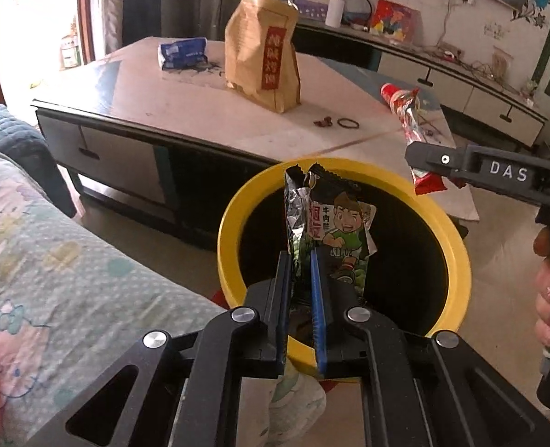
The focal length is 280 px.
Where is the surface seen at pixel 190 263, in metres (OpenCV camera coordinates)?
(-0.255, 0.122, 0.822)

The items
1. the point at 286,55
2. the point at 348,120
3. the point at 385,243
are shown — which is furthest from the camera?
the point at 348,120

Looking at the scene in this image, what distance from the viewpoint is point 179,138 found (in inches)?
20.37

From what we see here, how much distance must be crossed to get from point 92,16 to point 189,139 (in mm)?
1547

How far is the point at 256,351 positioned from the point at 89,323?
0.432 feet

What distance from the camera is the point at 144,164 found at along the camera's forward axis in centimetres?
62.8

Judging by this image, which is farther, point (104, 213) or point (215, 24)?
point (215, 24)

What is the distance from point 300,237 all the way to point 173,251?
0.792 metres

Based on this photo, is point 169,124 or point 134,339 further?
point 169,124

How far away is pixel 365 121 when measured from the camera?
1.999 ft

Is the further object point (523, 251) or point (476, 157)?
point (523, 251)

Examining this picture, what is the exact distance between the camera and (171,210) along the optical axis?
2.420 feet

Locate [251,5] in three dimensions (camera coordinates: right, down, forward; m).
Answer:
(-0.060, -0.453, 0.465)

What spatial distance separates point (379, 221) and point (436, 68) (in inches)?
59.88

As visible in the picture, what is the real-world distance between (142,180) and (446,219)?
68.3 cm

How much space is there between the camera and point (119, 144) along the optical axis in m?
0.605

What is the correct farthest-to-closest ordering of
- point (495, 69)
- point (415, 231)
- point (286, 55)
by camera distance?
point (495, 69) > point (286, 55) > point (415, 231)

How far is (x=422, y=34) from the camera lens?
143.9 centimetres

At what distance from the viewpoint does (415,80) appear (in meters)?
1.406

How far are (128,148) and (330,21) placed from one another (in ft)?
5.083

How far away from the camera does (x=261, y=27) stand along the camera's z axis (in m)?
0.465

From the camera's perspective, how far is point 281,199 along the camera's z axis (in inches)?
13.43

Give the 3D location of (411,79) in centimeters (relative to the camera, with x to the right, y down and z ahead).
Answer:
(82.4, -86.4, 141.0)
